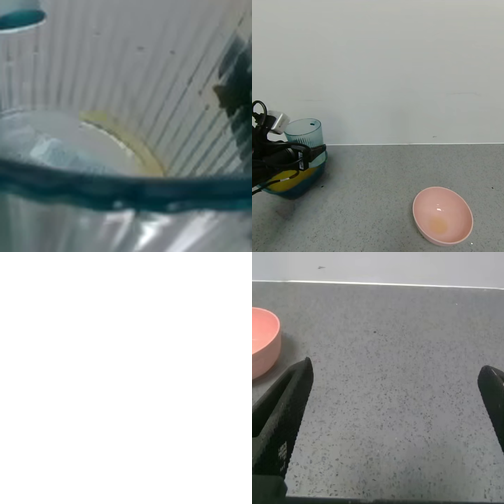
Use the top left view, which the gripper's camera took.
est. distance the spot at pixel <100, 109> to the cup @ <110, 74>: 13 mm.
the cup @ <110, 74> depth (from camera): 152 mm.
depth to the spot at pixel <63, 19>: 144 mm.
the spot at pixel <100, 109> distance from lens: 160 mm.
